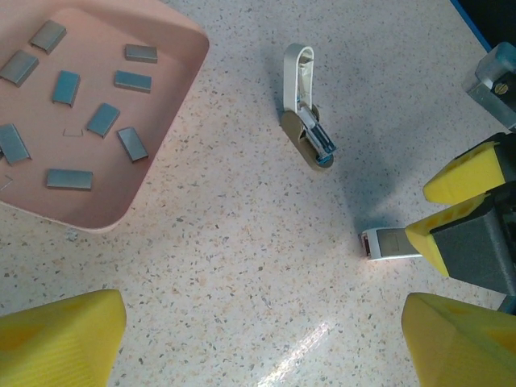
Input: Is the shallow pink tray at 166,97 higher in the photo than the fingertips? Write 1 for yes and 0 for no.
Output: 1.
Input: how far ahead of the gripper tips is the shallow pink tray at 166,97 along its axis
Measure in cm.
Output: 20.2 centimetres.
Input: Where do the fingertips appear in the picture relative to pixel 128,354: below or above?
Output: Above.
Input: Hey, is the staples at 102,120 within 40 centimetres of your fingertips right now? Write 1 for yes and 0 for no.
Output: 1
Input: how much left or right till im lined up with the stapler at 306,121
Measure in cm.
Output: Right by 3.9 centimetres.
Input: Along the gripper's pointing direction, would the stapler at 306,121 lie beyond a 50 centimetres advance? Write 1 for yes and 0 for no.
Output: 0
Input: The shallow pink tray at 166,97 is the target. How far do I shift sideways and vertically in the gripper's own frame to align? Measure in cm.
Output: Left by 8.2 centimetres, up by 2.5 centimetres.
